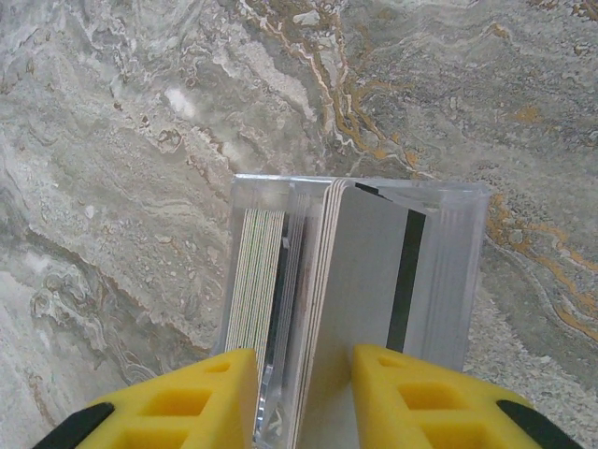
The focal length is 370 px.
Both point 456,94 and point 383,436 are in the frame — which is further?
point 456,94

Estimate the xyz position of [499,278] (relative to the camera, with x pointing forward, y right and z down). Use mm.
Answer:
(149, 82, 22)

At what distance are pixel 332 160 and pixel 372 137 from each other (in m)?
0.023

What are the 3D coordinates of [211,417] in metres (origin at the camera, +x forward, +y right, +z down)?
(0.060, -0.015, 0.032)

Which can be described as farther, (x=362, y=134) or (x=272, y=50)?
(x=272, y=50)

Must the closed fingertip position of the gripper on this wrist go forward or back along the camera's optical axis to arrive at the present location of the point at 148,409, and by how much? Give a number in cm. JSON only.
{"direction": "back", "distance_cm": 2.8}

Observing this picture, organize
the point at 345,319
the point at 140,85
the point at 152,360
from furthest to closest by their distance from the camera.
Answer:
the point at 140,85 > the point at 152,360 > the point at 345,319

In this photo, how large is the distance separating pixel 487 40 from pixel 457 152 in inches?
1.95

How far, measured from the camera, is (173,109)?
0.241m

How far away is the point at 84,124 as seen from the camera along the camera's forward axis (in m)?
0.287

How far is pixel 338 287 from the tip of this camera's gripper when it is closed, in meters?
0.021

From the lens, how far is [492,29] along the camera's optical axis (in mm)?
155

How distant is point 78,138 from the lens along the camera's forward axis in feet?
0.950

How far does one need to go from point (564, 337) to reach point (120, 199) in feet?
0.881

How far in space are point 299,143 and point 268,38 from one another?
6.7cm

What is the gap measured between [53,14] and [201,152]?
225 mm

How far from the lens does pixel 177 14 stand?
245mm

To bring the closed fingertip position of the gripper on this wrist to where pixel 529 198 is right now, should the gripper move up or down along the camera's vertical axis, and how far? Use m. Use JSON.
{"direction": "up", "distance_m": 0.046}

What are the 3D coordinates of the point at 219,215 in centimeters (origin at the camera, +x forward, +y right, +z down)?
(21.8, -4.8, -0.6)

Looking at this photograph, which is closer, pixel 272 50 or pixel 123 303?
pixel 272 50

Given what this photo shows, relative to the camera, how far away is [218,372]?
77 millimetres

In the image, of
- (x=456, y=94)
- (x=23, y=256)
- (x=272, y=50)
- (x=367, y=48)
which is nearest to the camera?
(x=456, y=94)

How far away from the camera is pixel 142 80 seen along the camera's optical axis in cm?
25.7

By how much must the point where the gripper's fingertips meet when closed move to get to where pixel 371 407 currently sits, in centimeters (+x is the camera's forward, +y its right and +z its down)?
(-2.2, 1.3, 0.0)

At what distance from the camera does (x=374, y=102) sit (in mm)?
178

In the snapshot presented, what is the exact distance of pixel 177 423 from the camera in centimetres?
5.9

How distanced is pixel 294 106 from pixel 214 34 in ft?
0.266
